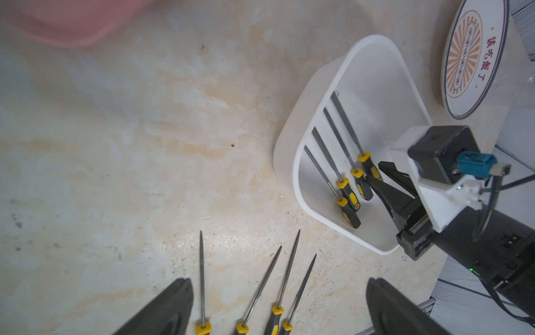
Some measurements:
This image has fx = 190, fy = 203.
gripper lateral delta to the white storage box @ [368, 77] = right: 0.11 m
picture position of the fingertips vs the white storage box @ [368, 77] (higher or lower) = lower
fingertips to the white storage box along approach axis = 0.16 m
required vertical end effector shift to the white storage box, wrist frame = up: 0.08 m
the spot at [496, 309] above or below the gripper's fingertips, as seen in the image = below
